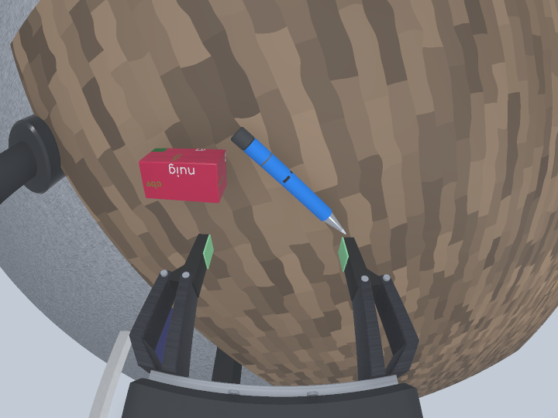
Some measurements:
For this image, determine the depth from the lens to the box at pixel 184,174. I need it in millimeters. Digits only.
159

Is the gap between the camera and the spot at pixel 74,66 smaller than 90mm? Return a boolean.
False

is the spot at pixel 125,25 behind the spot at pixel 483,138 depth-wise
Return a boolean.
False

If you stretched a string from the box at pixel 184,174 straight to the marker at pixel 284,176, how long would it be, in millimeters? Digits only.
73

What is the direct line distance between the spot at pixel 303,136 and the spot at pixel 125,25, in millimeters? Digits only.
170

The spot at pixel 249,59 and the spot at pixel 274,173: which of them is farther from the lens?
spot at pixel 274,173

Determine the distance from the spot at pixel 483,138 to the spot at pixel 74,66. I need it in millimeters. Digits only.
379

